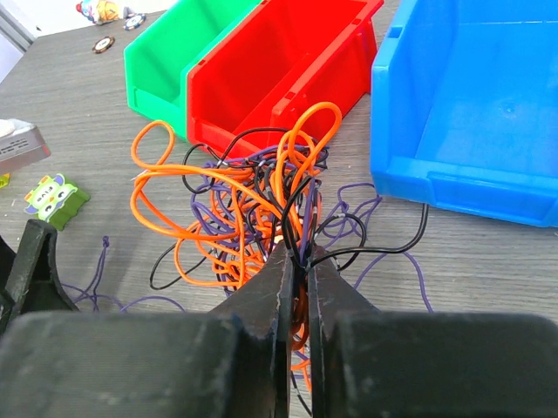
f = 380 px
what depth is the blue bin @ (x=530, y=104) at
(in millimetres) 289 mm or so.
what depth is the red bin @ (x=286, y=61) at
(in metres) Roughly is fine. The camera is 0.41 m from the red bin @ (x=286, y=61).
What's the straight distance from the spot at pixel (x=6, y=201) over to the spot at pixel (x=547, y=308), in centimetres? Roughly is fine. Just about 58 cm.
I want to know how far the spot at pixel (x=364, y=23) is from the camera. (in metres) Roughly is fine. 0.30 m.
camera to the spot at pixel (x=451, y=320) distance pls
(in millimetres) It's roughly 33 mm from the lens.
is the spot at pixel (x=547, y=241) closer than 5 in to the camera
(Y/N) N
